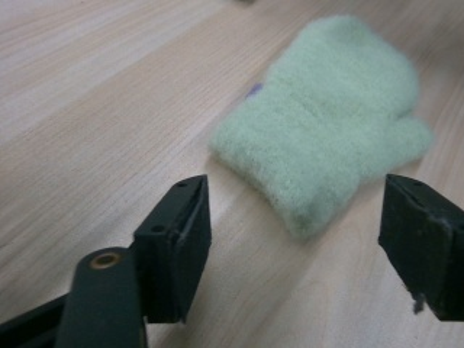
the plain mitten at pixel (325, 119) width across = 7 cm.
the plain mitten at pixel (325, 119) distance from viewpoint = 13 cm.
